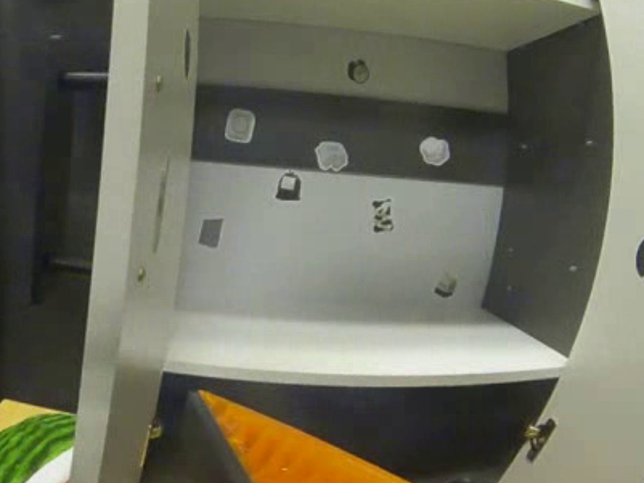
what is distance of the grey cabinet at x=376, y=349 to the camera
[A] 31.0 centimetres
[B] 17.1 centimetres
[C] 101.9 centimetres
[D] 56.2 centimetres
[D] 56.2 centimetres
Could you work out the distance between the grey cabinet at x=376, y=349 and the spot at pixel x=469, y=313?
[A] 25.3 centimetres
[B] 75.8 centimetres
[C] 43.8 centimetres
[A] 25.3 centimetres
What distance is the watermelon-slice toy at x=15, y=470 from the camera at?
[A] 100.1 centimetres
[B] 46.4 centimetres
[B] 46.4 centimetres
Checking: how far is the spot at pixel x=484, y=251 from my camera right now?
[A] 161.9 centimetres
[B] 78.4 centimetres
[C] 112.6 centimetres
[B] 78.4 centimetres
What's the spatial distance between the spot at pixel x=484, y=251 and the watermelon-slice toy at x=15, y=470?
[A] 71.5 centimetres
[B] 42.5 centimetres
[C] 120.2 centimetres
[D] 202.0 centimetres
[A] 71.5 centimetres
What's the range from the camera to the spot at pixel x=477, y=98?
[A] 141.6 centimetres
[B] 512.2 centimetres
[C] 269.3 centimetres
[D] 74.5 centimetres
[D] 74.5 centimetres
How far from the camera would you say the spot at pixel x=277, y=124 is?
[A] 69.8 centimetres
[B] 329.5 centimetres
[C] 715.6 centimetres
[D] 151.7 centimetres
[A] 69.8 centimetres
